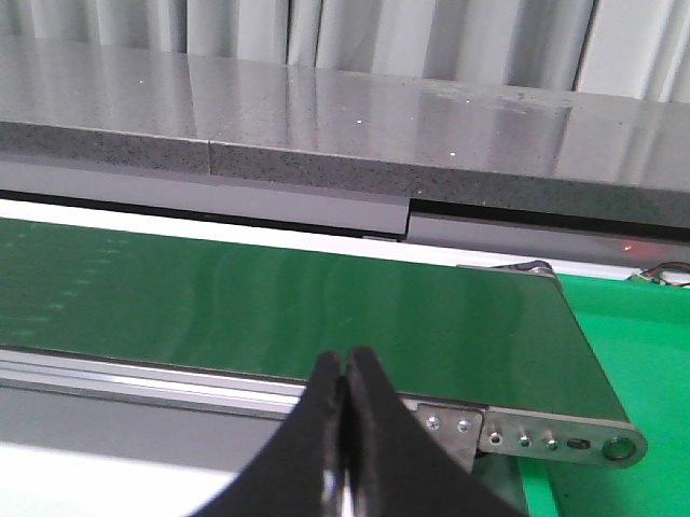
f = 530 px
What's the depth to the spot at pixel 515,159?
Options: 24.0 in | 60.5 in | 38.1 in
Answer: 24.0 in
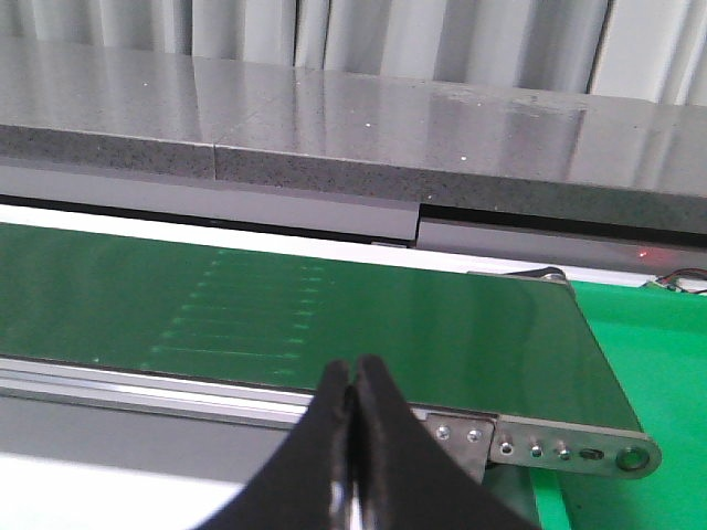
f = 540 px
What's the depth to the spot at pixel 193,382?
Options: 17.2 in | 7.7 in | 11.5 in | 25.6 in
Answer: 11.5 in
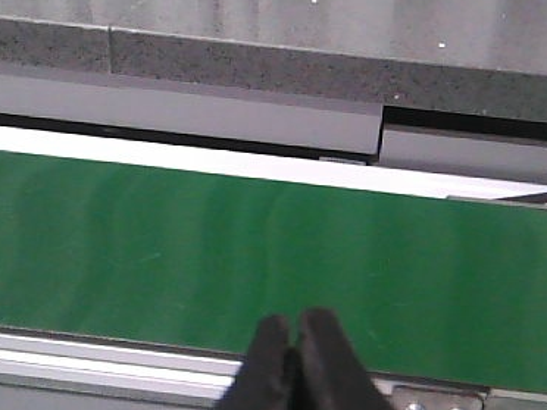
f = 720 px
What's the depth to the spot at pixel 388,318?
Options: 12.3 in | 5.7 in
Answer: 12.3 in
